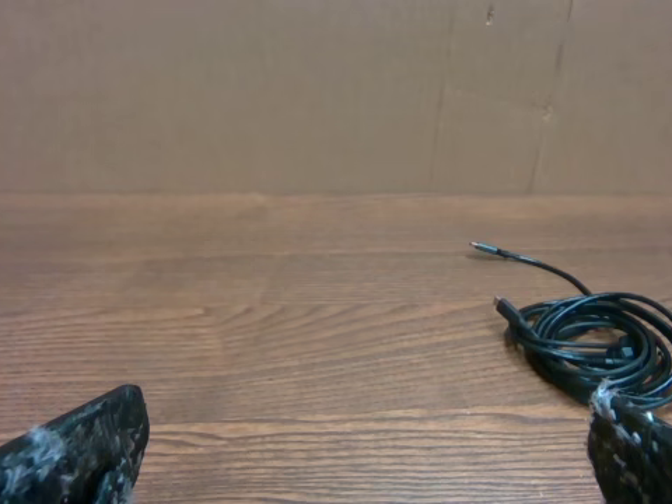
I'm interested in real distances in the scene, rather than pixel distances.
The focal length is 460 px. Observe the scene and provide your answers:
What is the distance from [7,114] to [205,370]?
0.447 meters

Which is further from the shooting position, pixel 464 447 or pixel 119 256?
pixel 119 256

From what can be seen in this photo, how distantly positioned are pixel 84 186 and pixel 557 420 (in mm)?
605

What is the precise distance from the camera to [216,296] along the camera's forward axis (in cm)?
41.8

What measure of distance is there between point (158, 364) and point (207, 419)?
68 millimetres

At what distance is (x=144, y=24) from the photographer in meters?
0.520

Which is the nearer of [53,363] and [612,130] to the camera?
[53,363]

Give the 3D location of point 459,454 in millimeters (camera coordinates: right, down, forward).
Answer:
(76, 124, 273)

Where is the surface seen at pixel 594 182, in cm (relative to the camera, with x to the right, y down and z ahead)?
(37.4, -10.0, 62.6)

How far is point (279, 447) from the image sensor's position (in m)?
0.281

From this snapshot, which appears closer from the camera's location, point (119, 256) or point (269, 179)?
point (119, 256)

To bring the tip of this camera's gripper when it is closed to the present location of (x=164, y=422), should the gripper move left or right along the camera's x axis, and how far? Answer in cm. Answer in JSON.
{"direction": "left", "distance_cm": 11.7}

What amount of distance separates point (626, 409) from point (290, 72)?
538mm

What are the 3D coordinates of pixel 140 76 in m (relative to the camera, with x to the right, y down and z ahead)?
(-0.226, -0.205, 0.548)

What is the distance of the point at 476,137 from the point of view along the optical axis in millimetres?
591

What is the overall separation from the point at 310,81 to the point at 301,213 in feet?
0.522

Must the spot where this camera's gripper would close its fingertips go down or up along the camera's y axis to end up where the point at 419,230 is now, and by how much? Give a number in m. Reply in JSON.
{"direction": "up", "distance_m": 0.059}

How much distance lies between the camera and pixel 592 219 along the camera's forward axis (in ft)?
1.825

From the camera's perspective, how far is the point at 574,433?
0.927 ft

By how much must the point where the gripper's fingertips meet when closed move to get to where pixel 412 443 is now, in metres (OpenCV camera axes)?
(0.041, 0.086, 0.186)

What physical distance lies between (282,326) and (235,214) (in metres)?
0.223

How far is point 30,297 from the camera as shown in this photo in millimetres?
419

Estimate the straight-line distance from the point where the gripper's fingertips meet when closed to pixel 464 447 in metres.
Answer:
0.216

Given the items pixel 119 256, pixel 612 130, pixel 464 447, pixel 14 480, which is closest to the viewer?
pixel 14 480

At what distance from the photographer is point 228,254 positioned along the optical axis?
0.482 m

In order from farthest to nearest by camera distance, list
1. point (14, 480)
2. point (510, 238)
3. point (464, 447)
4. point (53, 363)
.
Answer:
point (510, 238) → point (53, 363) → point (464, 447) → point (14, 480)

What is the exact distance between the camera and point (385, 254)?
0.481m
